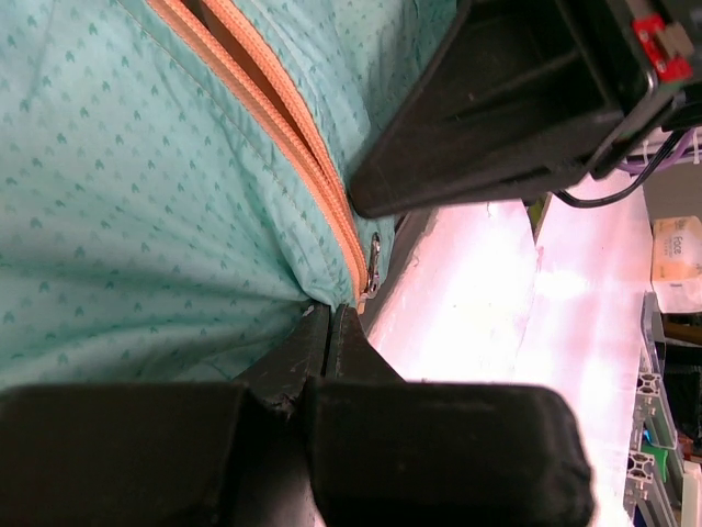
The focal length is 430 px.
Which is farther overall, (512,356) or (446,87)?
(512,356)

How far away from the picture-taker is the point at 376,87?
188 millimetres

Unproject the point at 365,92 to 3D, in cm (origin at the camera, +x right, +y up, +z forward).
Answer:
(0.6, 7.2, 17.7)

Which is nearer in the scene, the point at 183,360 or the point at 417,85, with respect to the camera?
the point at 183,360

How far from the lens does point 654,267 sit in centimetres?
70.0

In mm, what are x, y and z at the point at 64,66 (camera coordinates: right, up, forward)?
(-74, 52, 109)

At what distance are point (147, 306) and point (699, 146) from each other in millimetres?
681

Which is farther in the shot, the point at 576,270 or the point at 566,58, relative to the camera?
the point at 576,270

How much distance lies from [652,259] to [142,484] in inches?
33.60

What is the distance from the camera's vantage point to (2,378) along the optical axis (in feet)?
0.295

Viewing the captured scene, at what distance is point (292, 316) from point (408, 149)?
0.229 ft

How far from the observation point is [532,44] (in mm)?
142

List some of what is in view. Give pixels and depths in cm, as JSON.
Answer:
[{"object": "small metal slider", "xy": [373, 264], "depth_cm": 16.5}]

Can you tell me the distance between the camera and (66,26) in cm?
11.0

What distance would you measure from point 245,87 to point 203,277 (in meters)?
0.058

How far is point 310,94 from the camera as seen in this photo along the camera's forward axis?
0.450 ft

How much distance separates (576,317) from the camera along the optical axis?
0.418 m

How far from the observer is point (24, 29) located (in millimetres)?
104
